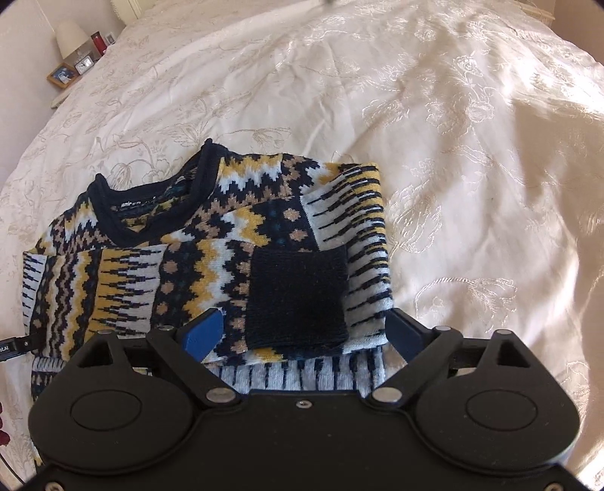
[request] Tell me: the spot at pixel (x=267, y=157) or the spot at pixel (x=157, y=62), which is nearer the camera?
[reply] The spot at pixel (x=267, y=157).
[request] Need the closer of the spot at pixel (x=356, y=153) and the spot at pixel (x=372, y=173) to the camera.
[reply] The spot at pixel (x=372, y=173).
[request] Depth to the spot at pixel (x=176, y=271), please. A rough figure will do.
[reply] 20 cm.
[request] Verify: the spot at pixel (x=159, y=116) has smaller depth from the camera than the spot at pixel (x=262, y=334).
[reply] No.
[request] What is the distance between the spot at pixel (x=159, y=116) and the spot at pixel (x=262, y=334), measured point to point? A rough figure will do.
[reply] 34 cm.
